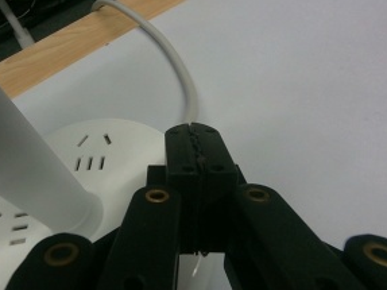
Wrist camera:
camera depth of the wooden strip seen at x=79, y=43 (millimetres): 284
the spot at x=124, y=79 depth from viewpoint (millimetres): 219
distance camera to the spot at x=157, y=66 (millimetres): 222
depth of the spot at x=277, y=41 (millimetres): 223
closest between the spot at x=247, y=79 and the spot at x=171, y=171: spot at x=171, y=171
